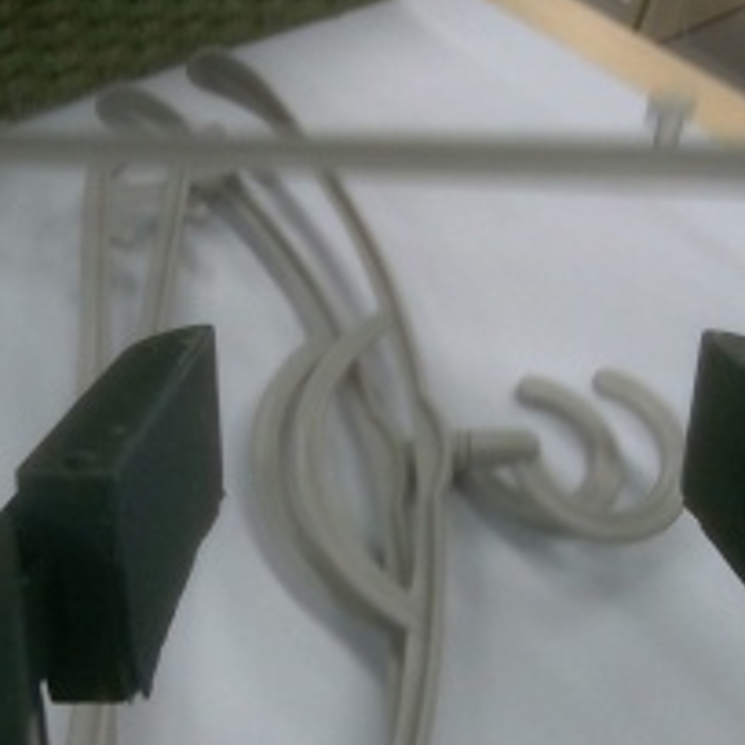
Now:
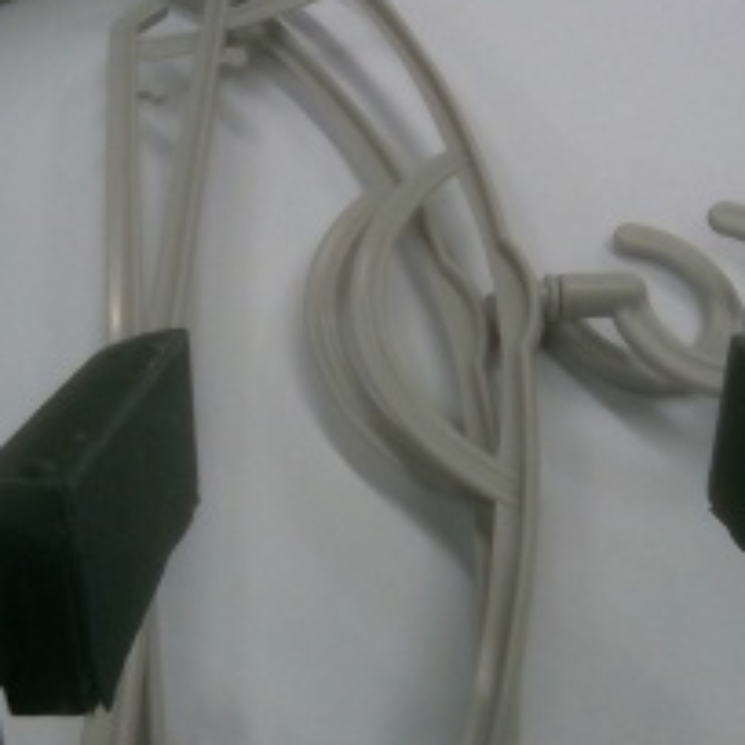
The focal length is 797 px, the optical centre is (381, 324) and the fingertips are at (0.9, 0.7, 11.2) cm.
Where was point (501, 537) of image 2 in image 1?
[411, 659]
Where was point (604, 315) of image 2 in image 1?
[505, 465]
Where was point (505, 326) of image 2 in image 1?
[422, 470]
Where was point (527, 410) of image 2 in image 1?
[437, 547]
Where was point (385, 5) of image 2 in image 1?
[332, 168]
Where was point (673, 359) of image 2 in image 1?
[557, 507]
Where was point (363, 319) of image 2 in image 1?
[302, 461]
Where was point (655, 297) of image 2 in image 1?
[548, 447]
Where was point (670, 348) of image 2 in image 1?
[555, 497]
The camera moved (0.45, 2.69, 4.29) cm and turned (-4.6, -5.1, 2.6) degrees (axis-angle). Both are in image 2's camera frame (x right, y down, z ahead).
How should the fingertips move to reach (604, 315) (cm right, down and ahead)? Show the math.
Same point in image 1: (505, 465)
Lens distortion: small
Corrected for the turn = (505, 465) rotated by (4.6, 5.1, -2.6) degrees = (582, 394)
Shift in y = 394 − 315 = 79 px
Pixels from centre = 394 − 324 = 70 px
Depth = (focal length × move down − pixels from centre × move ahead) / shift = (797 × 2.69 − 70 × 4.29) / 79 = (2143.93 − 300.3) / 79 = 1843.63 / 79 = 23.3 cm
Right of the camera = (x − centre x) × depth / focal length = (604 − 381) × 23.3 / 797 = 6.5 cm
Down from the camera = (y − centre y) × depth / focal length = (315 − 324) × 23.3 / 797 = -0.3 cm
From the fingertips = (right, down, depth) − fingertips = (6.5, -0.3, 23.3) − (0.9, 0.7, 11.2) = (5.6, -1.0, 12.1) cm
Between the fingers? no
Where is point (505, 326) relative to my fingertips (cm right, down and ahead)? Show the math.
Same point in image 1: (422, 470)
Lens distortion: small
Corrected for the turn = (422, 470) rotated by (4.6, 5.1, -2.6) degrees = (498, 402)
Shift in y = 402 − 326 = 76 px
Pixels from centre = 402 − 324 = 78 px
Depth = (focal length × move down − pixels from centre × move ahead) / shift = (797 × 2.69 − 78 × 4.29) / 76 = (2143.93 − 334.62) / 76 = 1809.31 / 76 = 23.8 cm
Right of the camera = (x − centre x) × depth / focal length = (505 − 381) × 23.8 / 797 = 3.7 cm
Down from the camera = (y − centre y) × depth / focal length = (326 − 324) × 23.8 / 797 = 0.1 cm
From the fingertips = (right, down, depth) − fingertips = (3.7, 0.1, 23.8) − (0.9, 0.7, 11.2) = (2.8, -0.6, 12.6) cm
Between the fingers? no
